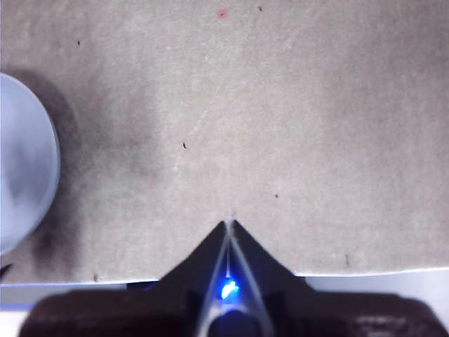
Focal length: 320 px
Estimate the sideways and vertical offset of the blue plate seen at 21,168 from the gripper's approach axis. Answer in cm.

22.9 left and 5.5 down

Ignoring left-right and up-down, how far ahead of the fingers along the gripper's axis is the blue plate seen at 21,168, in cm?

21.0

